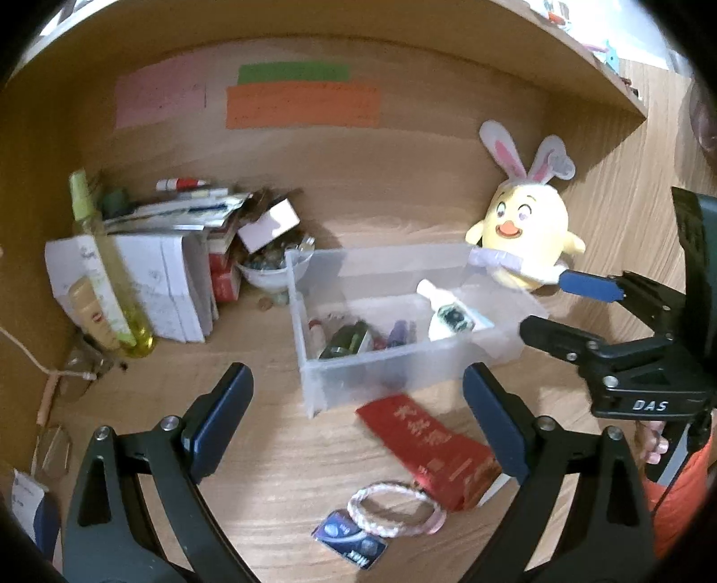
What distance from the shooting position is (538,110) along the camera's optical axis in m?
0.339

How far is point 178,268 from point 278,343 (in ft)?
0.446

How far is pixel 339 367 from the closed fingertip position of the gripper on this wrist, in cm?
6.1

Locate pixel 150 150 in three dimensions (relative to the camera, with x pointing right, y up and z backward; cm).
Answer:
(-29.0, 19.4, -26.4)

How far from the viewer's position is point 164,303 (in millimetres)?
240

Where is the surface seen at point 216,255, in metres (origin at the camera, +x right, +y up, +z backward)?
(-0.160, 0.039, -0.281)

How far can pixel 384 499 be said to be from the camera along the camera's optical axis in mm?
167

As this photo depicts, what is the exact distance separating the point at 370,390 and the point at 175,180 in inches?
14.14

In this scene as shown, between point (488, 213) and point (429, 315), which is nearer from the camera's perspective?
point (429, 315)

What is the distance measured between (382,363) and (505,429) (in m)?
0.135

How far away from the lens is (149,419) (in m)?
0.188

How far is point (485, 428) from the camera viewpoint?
0.084 m

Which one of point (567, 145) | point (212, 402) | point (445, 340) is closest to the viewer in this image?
point (212, 402)

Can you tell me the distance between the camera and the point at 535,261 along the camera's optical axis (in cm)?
32.9

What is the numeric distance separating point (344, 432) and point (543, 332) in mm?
176

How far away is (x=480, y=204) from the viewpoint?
44.4 centimetres

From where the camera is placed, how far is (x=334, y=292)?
13.69 inches

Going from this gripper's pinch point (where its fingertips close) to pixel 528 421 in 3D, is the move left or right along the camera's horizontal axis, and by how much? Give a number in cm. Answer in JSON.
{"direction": "right", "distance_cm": 5.3}

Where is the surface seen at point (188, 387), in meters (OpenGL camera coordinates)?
(-0.172, -0.099, -0.228)

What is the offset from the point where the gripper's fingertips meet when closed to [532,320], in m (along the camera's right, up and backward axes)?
(0.100, 0.017, -0.004)

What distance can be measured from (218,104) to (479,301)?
0.446 m

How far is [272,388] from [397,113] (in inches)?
14.90

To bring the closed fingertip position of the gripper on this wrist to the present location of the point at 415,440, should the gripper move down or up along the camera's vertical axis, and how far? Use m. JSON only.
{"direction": "down", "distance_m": 0.088}

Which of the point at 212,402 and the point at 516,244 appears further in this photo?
the point at 516,244

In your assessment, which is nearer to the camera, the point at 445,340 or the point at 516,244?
the point at 445,340

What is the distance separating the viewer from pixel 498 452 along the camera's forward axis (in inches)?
2.77

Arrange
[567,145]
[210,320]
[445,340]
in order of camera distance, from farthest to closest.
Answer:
[567,145] > [210,320] > [445,340]
